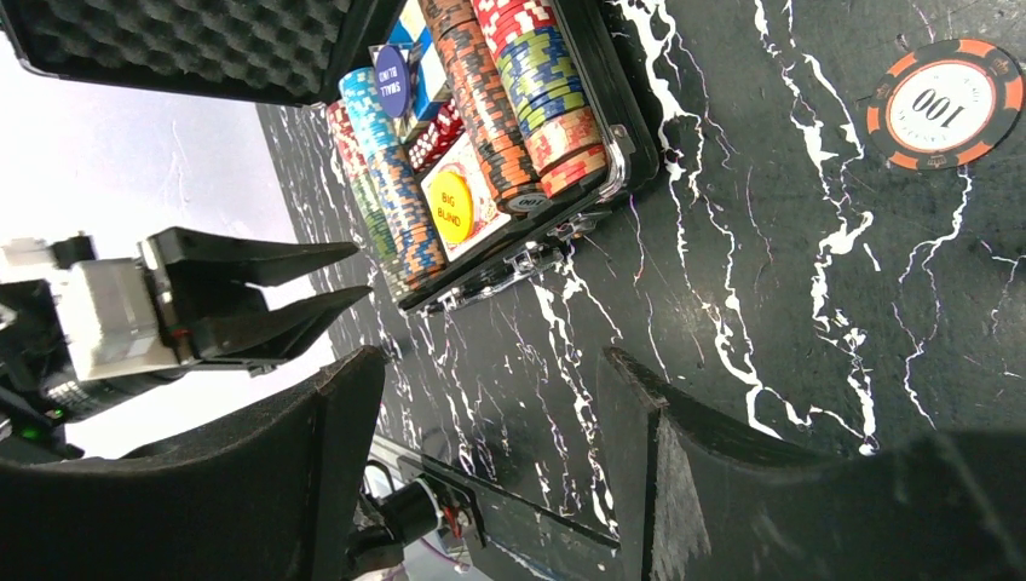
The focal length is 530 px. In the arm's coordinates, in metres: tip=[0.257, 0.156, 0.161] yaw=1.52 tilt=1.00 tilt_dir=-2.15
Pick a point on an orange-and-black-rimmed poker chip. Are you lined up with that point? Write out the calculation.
Orange-and-black-rimmed poker chip: at (945, 102)
Going straight down, the gripper lands at: (760, 250)
Gap right in the image ≈ 0.050 m
Gap up in the image ≈ 0.065 m
Image right, in the arm's axes = (cos(yaw), sin(yaw)) = (cos(1.52), sin(1.52)) = (0.051, 0.999)
Image up, in the arm's axes = (-sin(yaw), cos(yaw)) = (-0.999, 0.051)
Move = gap right × image right + gap up × image up = 0.050 × (0.051, 0.999) + 0.065 × (-0.999, 0.051) = (-0.062, 0.053) m
Goal = tip + move = (0.257, 0.156) + (-0.062, 0.053) = (0.195, 0.209) m
Distance to move = √((-0.062)² + 0.053²) = 0.082 m
Lined up (within 0.02 m)? 0.082 ≥ 0.02, so no
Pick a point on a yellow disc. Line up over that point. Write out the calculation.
Yellow disc: at (450, 193)
Going straight down, the gripper lands at: (760, 250)
Gap right in the image ≈ -0.194 m
Gap up in the image ≈ -0.007 m (measured parallel to the ground, though from here the point appears above the landing spot)
Image right, in the arm's axes = (cos(yaw), sin(yaw)) = (cos(1.52), sin(1.52)) = (0.051, 0.999)
Image up, in the arm's axes = (-sin(yaw), cos(yaw)) = (-0.999, 0.051)
Move = gap right × image right + gap up × image up = -0.194 × (0.051, 0.999) + (-0.007) × (-0.999, 0.051) = (-0.003, -0.194) m
Goal = tip + move = (0.257, 0.156) + (-0.003, -0.194) = (0.254, -0.038) m
Distance to move = √((-0.003)² + (-0.194)²) = 0.194 m
Lined up before the move (within 0.02 m)? 0.194 ≥ 0.02, so no
